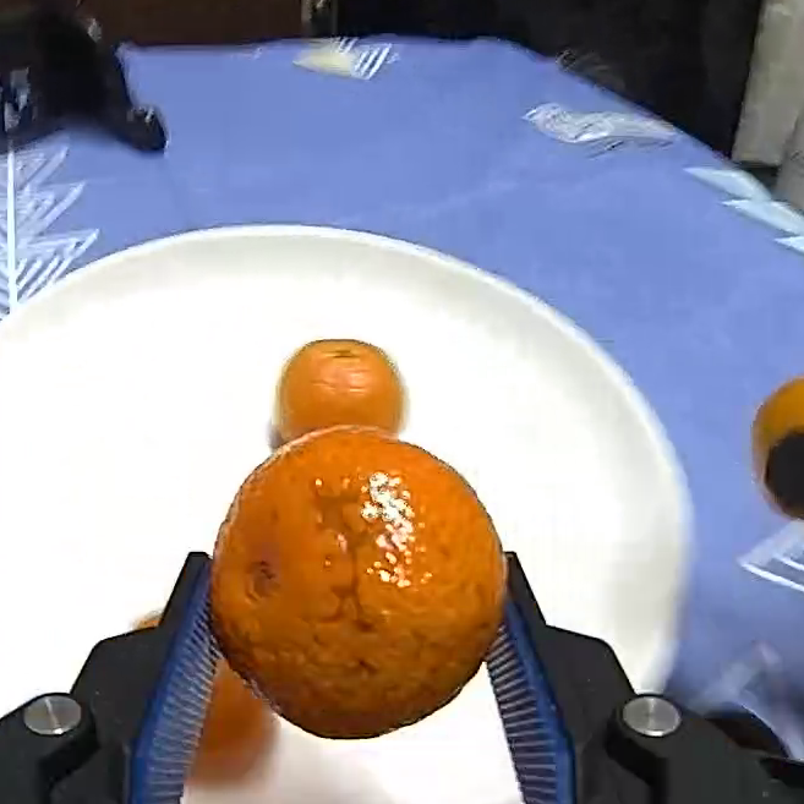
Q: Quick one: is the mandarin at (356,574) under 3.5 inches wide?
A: Yes.
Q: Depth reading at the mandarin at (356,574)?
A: 3.6 inches.
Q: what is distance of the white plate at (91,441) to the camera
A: 10.4 inches.
